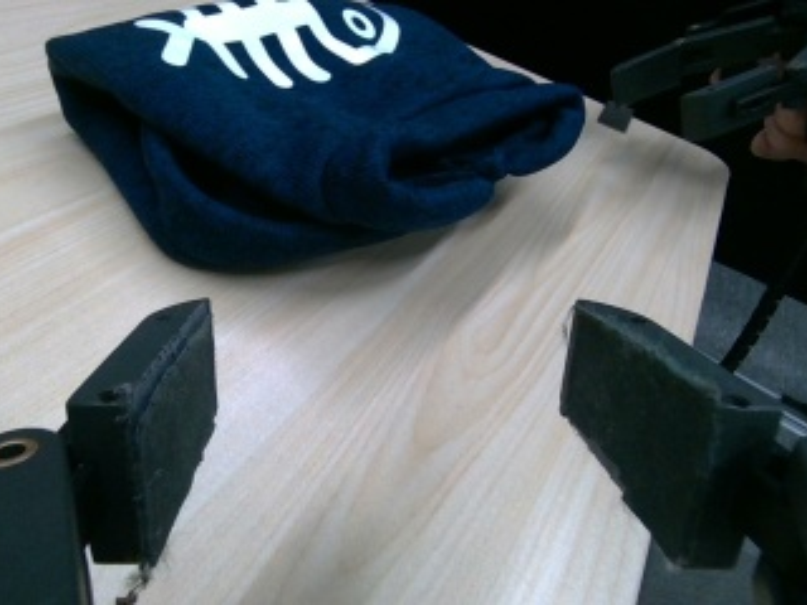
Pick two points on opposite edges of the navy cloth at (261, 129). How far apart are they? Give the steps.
Physical size ≈ 19.7 cm
Edge pixels: (104, 164), (520, 73)
Size in pixels = √((520 − 104)² + (164 − 73)²) = 426 px
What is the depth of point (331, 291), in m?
0.208
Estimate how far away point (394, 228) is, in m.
0.180
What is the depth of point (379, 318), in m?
0.202
